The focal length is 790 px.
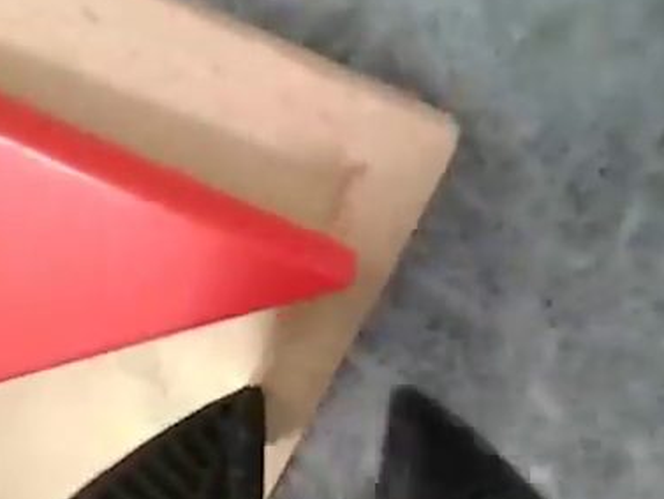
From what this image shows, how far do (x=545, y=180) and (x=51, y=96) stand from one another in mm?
65

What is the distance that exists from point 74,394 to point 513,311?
7.0 centimetres

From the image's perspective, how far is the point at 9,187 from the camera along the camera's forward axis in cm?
10.0

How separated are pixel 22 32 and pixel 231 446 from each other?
6.0 centimetres

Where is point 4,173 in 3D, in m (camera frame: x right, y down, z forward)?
(-0.041, -0.009, 0.099)

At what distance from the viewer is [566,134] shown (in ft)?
0.34

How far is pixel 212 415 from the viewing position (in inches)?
4.49

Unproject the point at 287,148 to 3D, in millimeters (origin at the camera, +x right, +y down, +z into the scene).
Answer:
(-6, -13, 102)

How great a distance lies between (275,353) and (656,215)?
0.06 m

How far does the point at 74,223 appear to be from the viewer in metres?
0.10

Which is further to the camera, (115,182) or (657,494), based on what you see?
(657,494)

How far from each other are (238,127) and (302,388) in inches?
1.64

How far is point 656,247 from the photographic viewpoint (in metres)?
0.11

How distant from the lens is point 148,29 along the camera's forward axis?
9.5 cm

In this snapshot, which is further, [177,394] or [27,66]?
[177,394]

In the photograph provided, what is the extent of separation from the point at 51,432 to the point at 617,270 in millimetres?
93

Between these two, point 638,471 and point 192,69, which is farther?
point 638,471

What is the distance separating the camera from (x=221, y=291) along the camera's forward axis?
4.10 inches

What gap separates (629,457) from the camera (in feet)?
0.42

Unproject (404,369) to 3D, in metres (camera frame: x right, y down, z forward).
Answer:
(0.011, 0.018, 0.121)

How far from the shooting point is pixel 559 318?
11.6 cm
